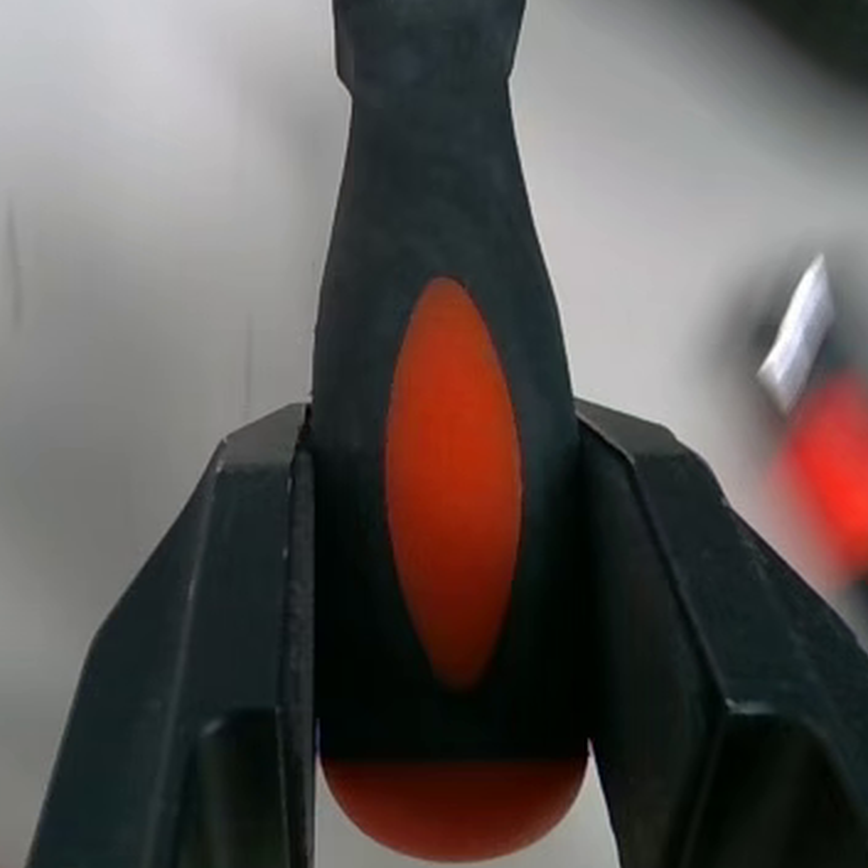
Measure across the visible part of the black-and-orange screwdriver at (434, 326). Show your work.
Real size ~ 2.0 cm
Edge pixels: (318, 330), (558, 323)
Size in pixels = sqrt((558 - 318)**2 + (330 - 323)**2) = 240 px
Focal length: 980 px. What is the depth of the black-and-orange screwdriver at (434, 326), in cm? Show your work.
Distance from the camera = focal length * real size / size in pixels = 980 * 2.0 / 240 = 8.2 cm
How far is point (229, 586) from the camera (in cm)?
6.4
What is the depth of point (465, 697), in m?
0.074
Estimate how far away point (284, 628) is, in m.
0.061
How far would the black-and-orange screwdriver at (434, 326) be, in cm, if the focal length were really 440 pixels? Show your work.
Distance from the camera = focal length * real size / size in pixels = 440 * 2.0 / 240 = 3.7 cm
